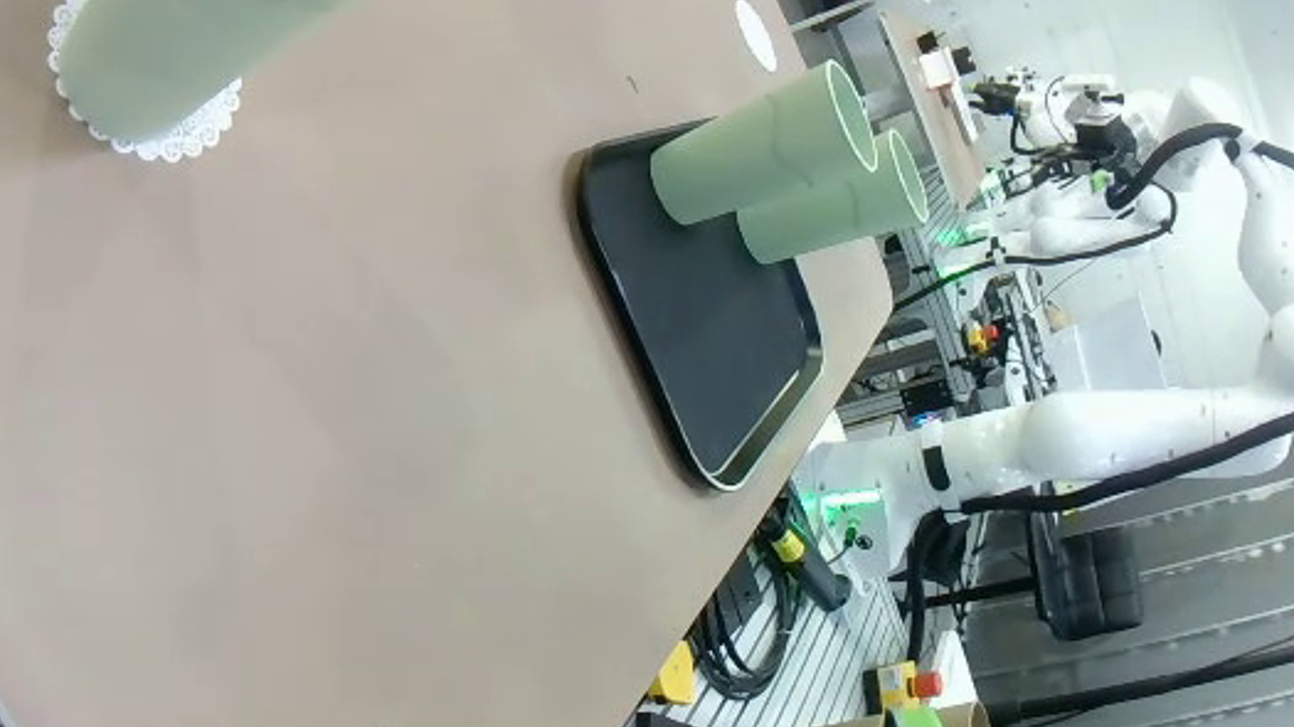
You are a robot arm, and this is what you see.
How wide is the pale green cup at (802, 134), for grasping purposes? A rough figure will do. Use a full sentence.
From the image, the width of the pale green cup at (802, 134) is estimated at 0.07 m.
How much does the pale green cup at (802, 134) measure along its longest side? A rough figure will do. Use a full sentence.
Measured end to end, the pale green cup at (802, 134) is approximately 0.17 m.
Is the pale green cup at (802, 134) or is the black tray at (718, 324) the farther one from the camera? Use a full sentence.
Between the pale green cup at (802, 134) and the black tray at (718, 324), the more distant from the lens is the black tray.
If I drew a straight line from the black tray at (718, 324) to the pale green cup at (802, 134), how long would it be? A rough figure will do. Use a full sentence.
The pale green cup at (802, 134) lies at a distance from the black tray at (718, 324) of about 0.18 m.
